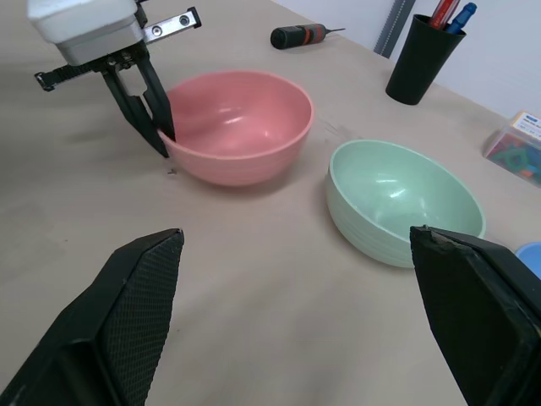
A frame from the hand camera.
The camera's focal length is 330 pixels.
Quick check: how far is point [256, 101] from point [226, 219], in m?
0.142
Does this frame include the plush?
nope
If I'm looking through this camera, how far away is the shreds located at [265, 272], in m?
shreds not found
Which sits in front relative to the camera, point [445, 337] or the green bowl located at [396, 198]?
point [445, 337]
